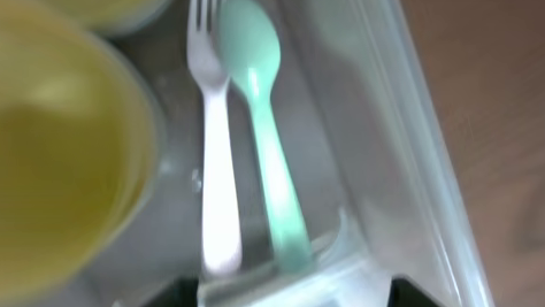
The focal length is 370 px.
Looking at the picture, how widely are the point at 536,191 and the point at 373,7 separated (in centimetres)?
16.7

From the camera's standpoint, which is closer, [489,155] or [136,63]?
[136,63]

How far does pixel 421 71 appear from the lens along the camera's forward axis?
232 millimetres

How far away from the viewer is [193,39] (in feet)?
0.695

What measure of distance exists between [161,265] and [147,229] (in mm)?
23

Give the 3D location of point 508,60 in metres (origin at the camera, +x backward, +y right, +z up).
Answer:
(-0.238, 0.155, 0.061)

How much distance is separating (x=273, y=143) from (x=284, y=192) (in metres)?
0.030

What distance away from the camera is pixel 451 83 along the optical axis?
0.769 feet

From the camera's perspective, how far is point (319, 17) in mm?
222

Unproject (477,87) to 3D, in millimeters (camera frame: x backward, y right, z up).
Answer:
(-237, 133, 42)

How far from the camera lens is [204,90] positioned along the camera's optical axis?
21.5 centimetres

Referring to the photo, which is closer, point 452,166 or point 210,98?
point 210,98

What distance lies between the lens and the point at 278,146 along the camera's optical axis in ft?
0.725

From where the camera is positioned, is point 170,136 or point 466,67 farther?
point 466,67

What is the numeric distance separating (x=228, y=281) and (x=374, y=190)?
0.347 feet

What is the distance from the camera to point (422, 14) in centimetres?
22.9

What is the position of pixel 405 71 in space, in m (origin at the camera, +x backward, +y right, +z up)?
(-0.230, 0.083, 0.051)

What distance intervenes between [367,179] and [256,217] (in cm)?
7.2

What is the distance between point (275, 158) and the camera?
0.726 ft

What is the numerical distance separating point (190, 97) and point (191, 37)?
0.108 feet

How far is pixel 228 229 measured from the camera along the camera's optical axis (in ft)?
0.724
